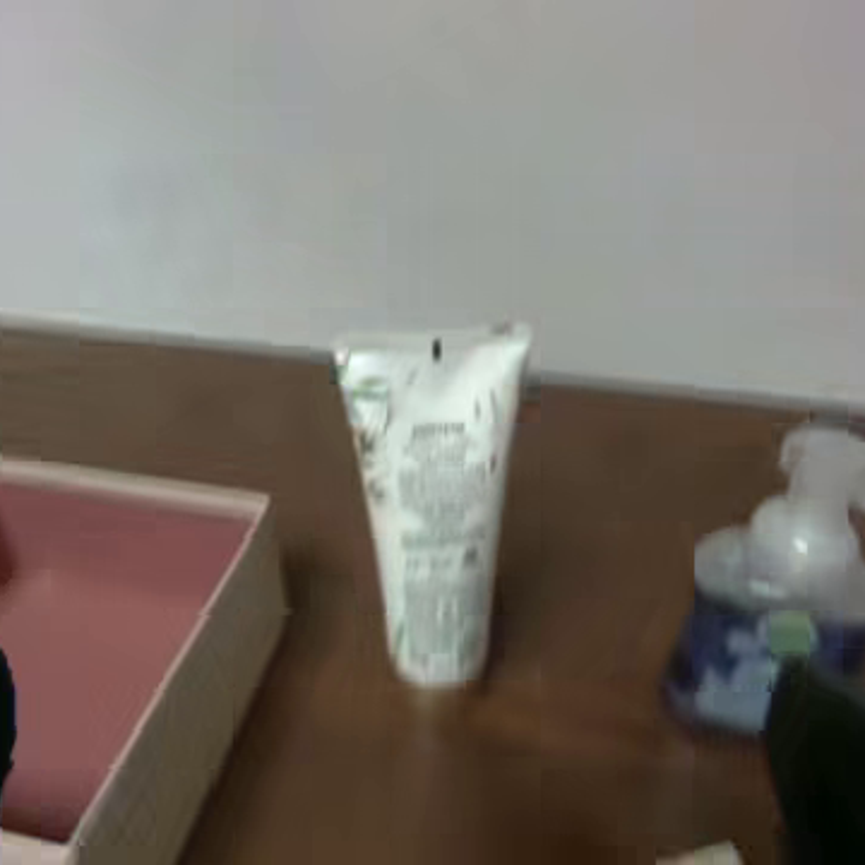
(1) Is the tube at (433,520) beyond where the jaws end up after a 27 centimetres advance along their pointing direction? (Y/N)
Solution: N.
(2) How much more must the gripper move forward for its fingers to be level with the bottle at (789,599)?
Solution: 19.3 centimetres or so.
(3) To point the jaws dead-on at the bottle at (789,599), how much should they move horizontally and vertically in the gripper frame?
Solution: You'd move 16.9 centimetres right and 12.7 centimetres down.
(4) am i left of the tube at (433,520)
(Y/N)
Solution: Y.
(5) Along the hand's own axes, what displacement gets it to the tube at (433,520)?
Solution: Move the gripper 2.1 centimetres right, 10.0 centimetres down and 21.1 centimetres forward.
